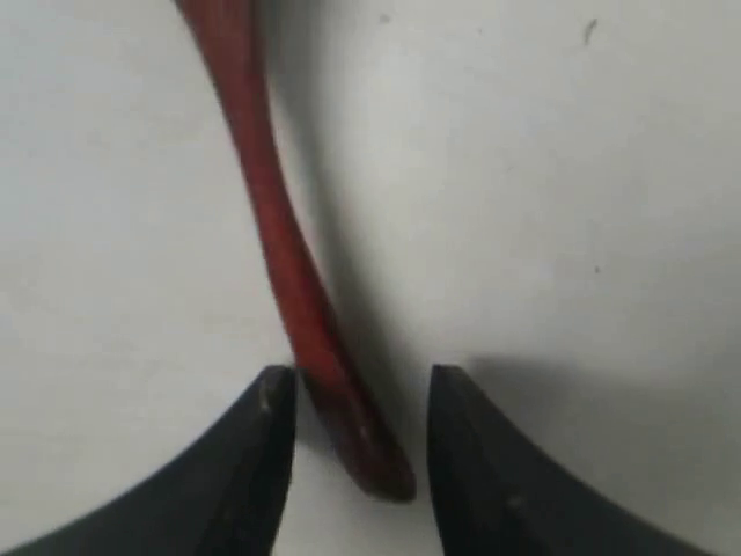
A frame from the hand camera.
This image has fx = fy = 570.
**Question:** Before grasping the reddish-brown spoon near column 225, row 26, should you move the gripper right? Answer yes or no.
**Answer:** no

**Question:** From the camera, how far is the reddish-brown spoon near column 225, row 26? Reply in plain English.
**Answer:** 9.3 cm, roughly.

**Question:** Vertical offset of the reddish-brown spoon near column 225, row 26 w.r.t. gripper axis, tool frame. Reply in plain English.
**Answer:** Around 7.4 cm up, I think.

